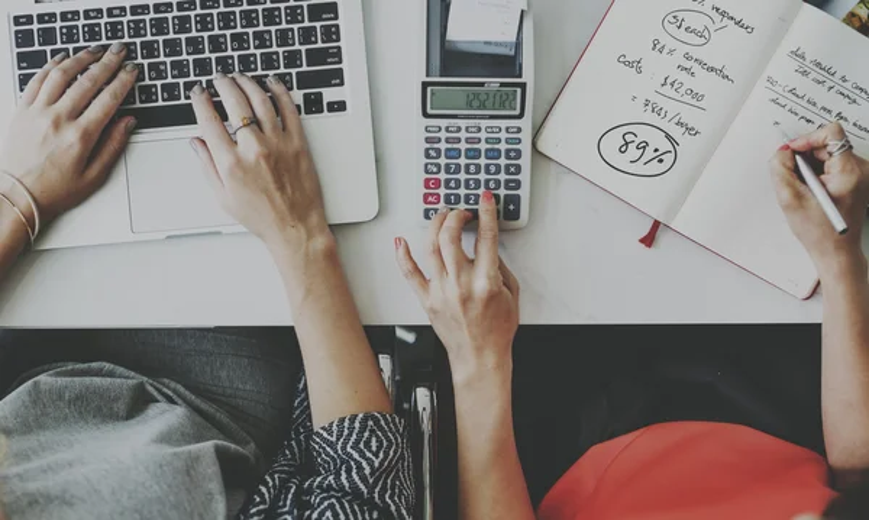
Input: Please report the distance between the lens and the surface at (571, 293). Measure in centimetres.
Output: 96.7 cm
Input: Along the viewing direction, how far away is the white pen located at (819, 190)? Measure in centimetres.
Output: 91.4 cm
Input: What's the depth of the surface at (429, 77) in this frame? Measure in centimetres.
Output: 95.0 cm
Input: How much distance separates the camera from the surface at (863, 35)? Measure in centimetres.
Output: 93.9 cm
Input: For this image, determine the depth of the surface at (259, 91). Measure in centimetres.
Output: 95.1 cm
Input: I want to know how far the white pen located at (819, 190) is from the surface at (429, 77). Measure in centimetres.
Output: 32.7 cm
